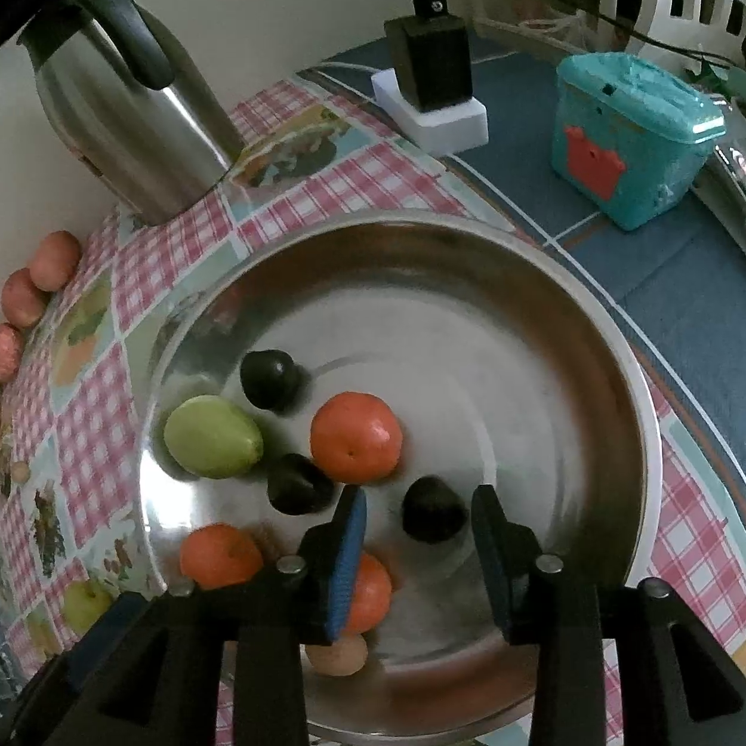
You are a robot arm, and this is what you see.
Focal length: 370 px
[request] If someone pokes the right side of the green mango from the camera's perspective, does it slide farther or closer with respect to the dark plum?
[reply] farther
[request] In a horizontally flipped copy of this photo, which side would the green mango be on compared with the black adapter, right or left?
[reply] right
